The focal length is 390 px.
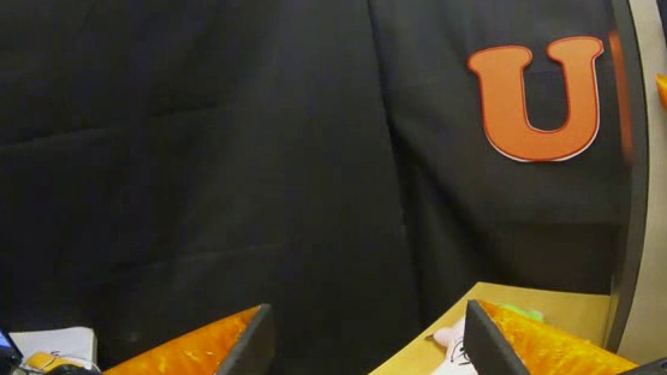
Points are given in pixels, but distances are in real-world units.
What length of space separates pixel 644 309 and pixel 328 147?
2.381ft

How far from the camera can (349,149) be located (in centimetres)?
90.6

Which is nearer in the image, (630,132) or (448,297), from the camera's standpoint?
(630,132)

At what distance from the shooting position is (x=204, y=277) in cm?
73.8

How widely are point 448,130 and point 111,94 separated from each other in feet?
2.529

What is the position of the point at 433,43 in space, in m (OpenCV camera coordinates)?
(0.246, -0.406, 0.863)

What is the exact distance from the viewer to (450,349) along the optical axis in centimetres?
56.1

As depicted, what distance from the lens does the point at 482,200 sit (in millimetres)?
905

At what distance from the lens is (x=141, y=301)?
669mm

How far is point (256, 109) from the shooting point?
2.510ft

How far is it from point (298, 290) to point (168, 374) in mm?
799

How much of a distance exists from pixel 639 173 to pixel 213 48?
2.440ft

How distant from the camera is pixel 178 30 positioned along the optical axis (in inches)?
25.39

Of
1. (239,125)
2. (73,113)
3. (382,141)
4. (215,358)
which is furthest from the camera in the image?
(382,141)

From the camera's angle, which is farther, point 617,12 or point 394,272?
point 394,272

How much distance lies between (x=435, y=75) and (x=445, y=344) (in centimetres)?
70.2

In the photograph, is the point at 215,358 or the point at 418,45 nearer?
the point at 215,358

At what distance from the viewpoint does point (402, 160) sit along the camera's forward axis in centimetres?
101.9

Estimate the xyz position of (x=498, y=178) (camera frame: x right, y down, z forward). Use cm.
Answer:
(39.8, -1.7, 86.1)

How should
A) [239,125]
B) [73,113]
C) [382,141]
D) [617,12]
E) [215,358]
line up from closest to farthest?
[215,358], [617,12], [73,113], [239,125], [382,141]

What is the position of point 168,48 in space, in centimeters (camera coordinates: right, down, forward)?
(-32.8, -29.0, 64.2)

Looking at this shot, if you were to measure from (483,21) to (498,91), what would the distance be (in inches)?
7.91

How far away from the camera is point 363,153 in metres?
0.931
